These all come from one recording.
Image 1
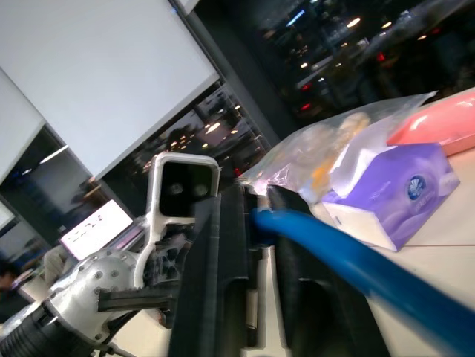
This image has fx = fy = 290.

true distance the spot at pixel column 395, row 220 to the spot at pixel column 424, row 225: 3.8 cm
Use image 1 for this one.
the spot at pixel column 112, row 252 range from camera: 24.2 cm
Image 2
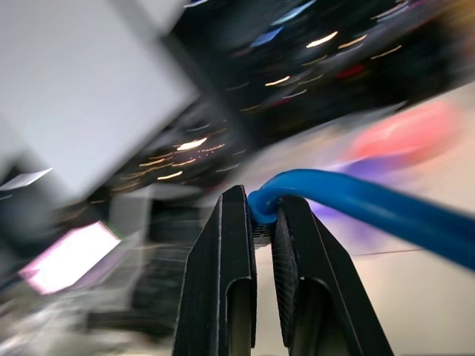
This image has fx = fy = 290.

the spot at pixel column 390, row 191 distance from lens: 6.5 cm
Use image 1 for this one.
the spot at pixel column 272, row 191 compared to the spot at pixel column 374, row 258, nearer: The spot at pixel column 374, row 258
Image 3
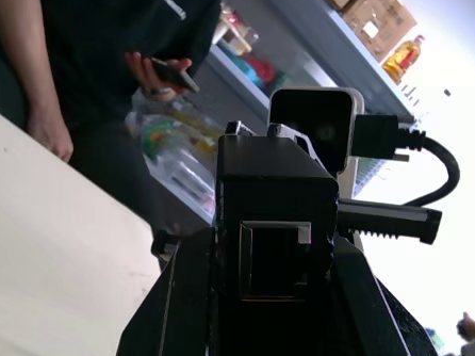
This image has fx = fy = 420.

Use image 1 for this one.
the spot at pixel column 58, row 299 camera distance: 22.3 cm
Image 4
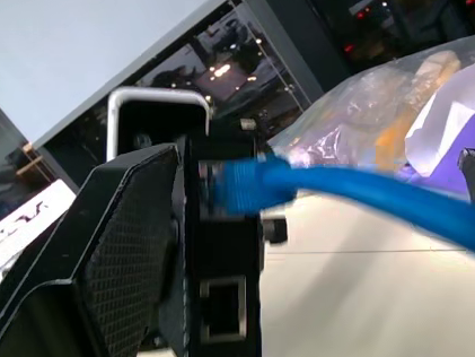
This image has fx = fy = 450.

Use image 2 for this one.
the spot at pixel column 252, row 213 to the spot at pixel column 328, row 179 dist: 2.3 cm
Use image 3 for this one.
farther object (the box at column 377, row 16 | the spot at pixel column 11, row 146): The box at column 377, row 16
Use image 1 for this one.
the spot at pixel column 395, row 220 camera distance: 31.6 cm
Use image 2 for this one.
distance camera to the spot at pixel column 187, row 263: 6.5 cm
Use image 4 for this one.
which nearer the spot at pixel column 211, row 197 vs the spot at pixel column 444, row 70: The spot at pixel column 211, row 197
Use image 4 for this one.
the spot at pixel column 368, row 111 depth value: 55.1 cm
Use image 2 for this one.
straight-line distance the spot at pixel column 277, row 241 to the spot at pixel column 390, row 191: 3.0 cm
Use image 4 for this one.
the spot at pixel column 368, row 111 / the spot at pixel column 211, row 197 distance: 47.6 cm
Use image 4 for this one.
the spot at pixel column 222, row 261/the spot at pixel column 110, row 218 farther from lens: The spot at pixel column 222, row 261
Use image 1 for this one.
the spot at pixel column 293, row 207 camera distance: 7.6 cm
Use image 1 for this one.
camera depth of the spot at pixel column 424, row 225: 32.4 cm
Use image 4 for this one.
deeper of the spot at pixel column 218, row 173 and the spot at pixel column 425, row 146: The spot at pixel column 425, row 146
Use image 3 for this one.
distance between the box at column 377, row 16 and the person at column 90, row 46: 101.9 cm
